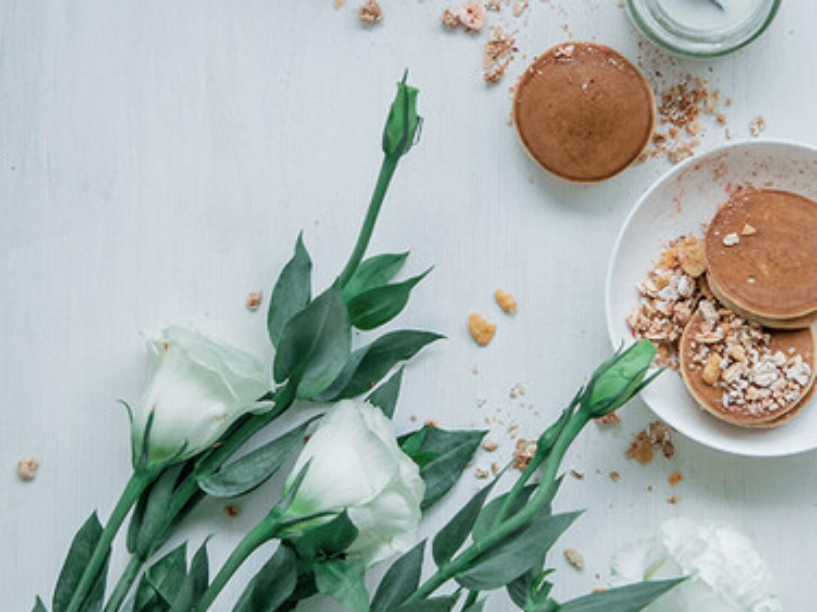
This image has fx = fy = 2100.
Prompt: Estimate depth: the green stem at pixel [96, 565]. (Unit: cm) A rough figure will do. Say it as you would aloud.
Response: Eighty-seven centimetres

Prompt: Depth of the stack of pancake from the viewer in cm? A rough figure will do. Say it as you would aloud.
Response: Ninety centimetres

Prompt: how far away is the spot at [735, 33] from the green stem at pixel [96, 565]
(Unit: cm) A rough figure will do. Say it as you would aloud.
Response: Thirty-five centimetres

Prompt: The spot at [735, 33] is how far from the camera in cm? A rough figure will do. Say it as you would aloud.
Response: Ninety-two centimetres

